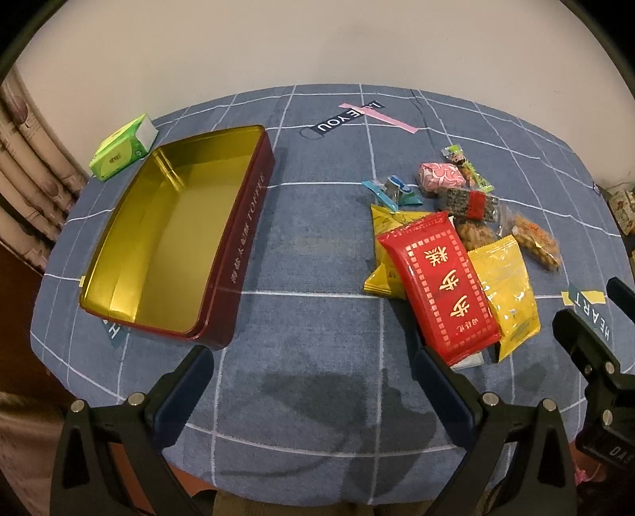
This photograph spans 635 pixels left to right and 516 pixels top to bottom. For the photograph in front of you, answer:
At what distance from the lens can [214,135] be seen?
0.814 feet

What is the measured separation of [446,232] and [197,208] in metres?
0.256

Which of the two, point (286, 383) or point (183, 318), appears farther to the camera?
point (183, 318)

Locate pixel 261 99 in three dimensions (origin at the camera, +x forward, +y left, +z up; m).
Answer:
(0.364, 0.097, 0.328)

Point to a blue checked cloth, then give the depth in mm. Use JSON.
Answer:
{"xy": [318, 258], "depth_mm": 211}

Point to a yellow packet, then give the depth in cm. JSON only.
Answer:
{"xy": [508, 294], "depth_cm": 15.0}

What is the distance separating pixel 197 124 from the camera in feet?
1.163

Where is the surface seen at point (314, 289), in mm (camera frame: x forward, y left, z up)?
(199, -1, -13)

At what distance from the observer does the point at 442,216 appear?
6.41 inches

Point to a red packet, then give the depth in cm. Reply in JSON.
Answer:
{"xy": [441, 286], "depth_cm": 14.8}

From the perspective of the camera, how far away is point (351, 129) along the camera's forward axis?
29.0 centimetres

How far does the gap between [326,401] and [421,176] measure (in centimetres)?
23.0

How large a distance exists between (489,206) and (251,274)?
0.765 feet

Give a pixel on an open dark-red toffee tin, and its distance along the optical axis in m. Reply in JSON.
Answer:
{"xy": [246, 222], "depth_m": 0.208}

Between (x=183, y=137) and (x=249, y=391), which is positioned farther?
(x=183, y=137)

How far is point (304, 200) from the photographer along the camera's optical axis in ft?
0.790

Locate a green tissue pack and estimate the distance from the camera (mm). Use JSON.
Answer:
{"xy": [123, 149], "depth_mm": 304}

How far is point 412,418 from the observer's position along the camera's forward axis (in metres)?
0.146

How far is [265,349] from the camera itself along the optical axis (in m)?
0.181

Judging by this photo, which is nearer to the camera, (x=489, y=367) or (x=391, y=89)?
(x=489, y=367)

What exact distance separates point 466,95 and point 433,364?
539 millimetres

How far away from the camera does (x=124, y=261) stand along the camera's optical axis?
232 millimetres
